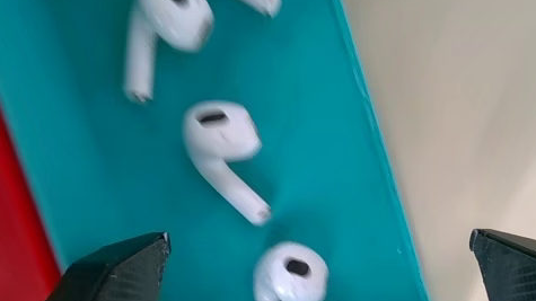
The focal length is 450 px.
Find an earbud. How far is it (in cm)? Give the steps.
Pixel: (169, 9)
Endpoints: (128, 29), (202, 45)
Apparent size = √((202 − 128)² + (45 − 29)²) = 76 px
Physical size ≈ 2.2 cm
Depth = focal length × physical size / apparent size = 450 × 2.2 / 76 = 13.0 cm
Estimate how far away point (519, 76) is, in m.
0.14
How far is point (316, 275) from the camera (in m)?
0.14
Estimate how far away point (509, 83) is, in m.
0.14
